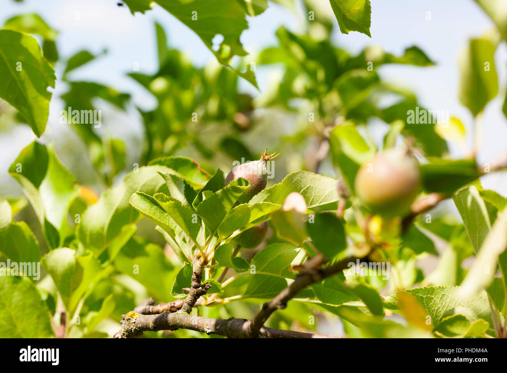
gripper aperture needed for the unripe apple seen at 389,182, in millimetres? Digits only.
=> 28
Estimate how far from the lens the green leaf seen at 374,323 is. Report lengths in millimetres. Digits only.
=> 252
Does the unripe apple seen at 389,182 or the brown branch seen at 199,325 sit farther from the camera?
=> brown branch
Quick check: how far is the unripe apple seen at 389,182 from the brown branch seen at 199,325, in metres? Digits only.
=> 0.147
